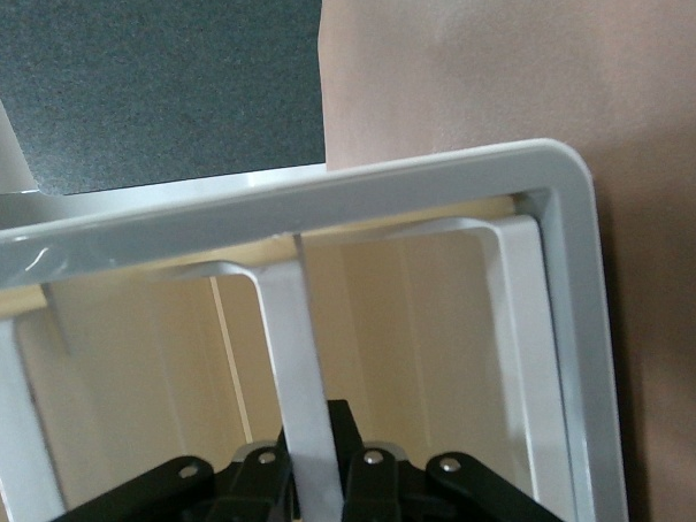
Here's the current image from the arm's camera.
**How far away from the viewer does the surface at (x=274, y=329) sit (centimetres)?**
11.1

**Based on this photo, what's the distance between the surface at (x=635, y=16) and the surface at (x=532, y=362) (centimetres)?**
9.2

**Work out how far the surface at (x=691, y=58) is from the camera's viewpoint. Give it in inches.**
3.8

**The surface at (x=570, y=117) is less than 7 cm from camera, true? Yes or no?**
No

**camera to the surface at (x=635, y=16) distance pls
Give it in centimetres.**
10.9

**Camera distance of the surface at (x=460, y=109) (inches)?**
8.0

